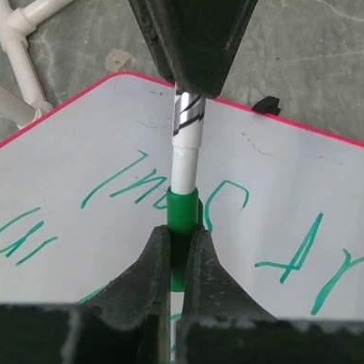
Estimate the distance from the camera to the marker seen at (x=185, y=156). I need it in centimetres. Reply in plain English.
Somewhere near 13.0 cm.
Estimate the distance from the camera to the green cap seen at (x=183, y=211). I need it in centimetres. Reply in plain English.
Somewhere near 13.6 cm.
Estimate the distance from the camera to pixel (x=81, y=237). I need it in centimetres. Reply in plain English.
Somewhere near 29.0 cm.
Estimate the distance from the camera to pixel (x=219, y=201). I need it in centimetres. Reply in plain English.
Somewhere near 30.5 cm.
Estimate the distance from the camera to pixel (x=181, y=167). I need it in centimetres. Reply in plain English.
Somewhere near 13.1 cm.
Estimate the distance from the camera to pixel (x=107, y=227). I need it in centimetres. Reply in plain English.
Somewhere near 29.5 cm.
